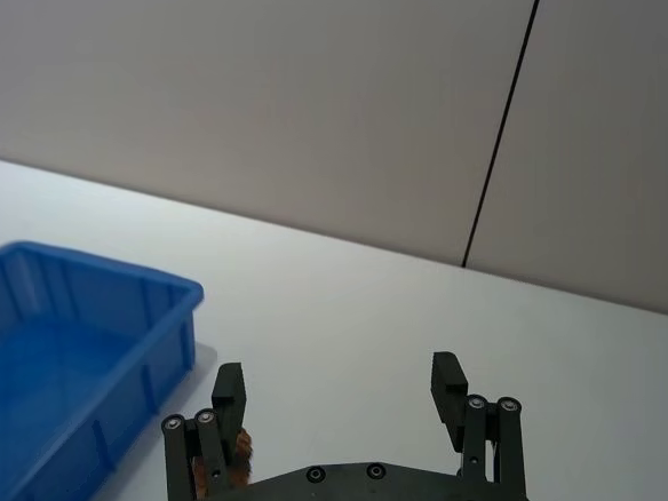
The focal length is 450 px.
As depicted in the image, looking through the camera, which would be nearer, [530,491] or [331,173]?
[530,491]

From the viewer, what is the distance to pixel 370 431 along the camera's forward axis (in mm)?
327

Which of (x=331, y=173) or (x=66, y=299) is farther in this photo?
(x=331, y=173)

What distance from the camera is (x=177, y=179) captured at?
612 millimetres

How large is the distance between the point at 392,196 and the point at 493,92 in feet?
0.502

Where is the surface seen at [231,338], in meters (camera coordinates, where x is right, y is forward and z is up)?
(-0.091, 0.399, -0.078)

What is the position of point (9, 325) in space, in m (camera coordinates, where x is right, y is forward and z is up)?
(-0.272, 0.368, -0.063)

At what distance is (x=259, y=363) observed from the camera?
0.376 metres

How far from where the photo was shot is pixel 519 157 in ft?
1.531

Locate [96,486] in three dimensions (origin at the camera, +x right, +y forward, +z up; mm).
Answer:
(-143, 265, -143)

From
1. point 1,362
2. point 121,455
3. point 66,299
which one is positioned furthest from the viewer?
point 66,299

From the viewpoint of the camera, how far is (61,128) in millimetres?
631

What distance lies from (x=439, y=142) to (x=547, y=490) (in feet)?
1.097

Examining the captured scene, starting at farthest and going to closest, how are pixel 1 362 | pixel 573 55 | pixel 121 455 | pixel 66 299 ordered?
pixel 573 55 → pixel 66 299 → pixel 1 362 → pixel 121 455

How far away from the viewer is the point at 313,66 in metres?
0.490

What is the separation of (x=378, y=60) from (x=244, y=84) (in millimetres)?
160

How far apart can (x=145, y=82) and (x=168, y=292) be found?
0.343m

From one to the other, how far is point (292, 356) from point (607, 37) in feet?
1.286

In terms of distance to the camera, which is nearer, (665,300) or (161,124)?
(665,300)

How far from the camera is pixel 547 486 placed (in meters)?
0.301

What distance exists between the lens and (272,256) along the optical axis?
522mm

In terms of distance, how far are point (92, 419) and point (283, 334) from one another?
193 millimetres

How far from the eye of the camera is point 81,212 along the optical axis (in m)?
0.573
